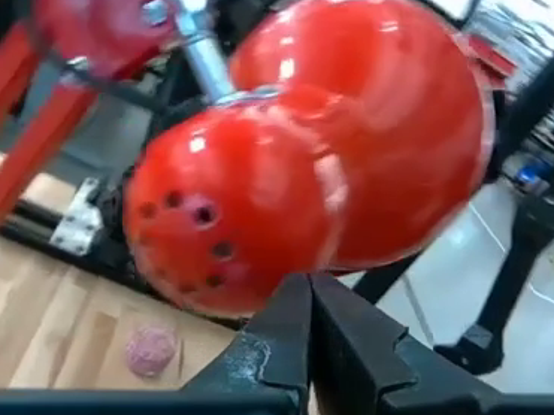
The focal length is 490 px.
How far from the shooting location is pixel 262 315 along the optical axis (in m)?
0.080

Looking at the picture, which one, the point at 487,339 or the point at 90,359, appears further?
the point at 487,339

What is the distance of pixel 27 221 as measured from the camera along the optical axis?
0.683 m

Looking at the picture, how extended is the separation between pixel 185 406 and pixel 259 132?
101 mm

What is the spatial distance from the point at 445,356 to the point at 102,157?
6.748ft

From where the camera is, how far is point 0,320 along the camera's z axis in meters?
0.555

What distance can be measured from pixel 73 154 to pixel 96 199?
1693mm

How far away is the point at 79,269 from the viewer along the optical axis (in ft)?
2.242

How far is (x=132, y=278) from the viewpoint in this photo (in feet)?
2.304

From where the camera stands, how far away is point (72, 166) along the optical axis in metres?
2.240

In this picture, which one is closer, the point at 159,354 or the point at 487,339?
the point at 159,354

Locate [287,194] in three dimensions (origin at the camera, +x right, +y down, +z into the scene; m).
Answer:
(0.003, -0.003, 0.127)

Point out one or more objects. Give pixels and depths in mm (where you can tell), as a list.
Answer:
- red shade [311, 163]
- pink ball [147, 350]: 589 mm

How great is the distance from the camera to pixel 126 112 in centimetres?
299.0

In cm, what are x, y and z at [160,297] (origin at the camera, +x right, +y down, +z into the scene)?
(-17.5, 13.5, 71.9)

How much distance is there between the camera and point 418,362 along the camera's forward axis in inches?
2.55

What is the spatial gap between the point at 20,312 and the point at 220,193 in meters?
0.555

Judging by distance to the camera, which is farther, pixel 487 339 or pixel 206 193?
pixel 487 339
